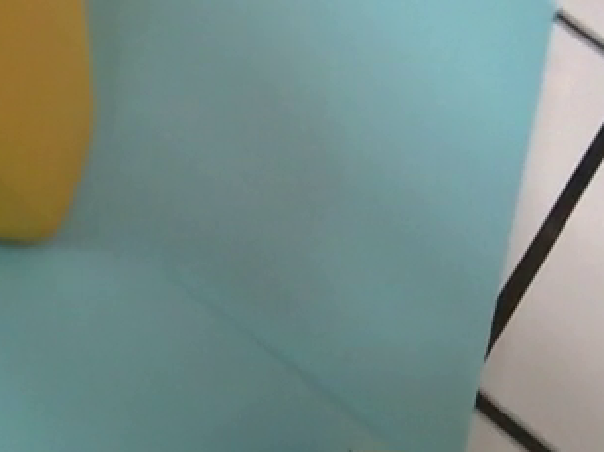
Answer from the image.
depth at the spot at pixel 429,372 = 5.4 inches.
depth at the spot at pixel 227,287 = 4.4 inches.
depth at the spot at pixel 565,269 = 6.4 inches.
